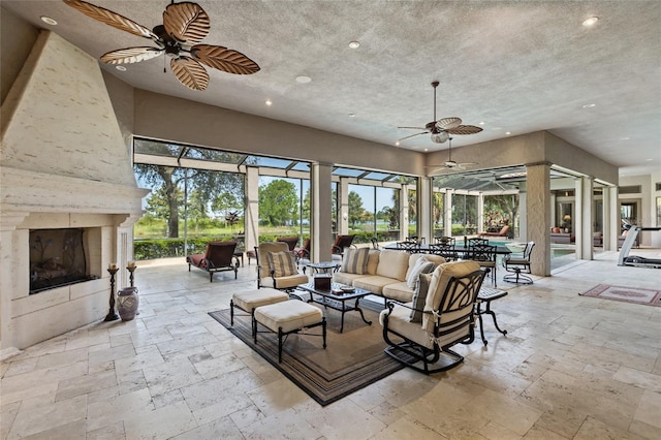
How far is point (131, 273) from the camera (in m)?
4.969
